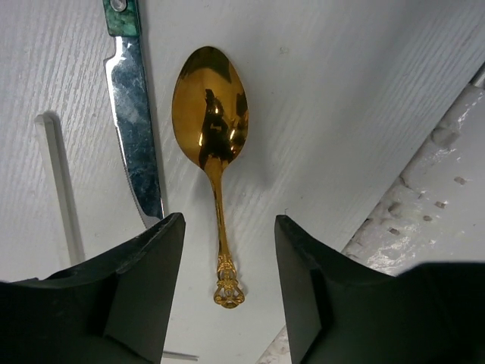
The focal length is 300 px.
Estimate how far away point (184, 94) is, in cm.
13.3
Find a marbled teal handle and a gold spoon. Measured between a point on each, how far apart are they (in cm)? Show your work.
Marbled teal handle: at (123, 23), depth ≈ 12.1 cm
Gold spoon: at (209, 105), depth ≈ 13.3 cm
Offset in the image plane ≈ 4.7 cm
Depth offset = 13.3 - 12.1 = 1.2 cm
Straight-line distance = √(offset in the image plane² + depth offset²) = √(4.7² + 1.2²) = 4.9 cm
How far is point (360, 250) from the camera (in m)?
0.194
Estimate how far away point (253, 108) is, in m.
0.146
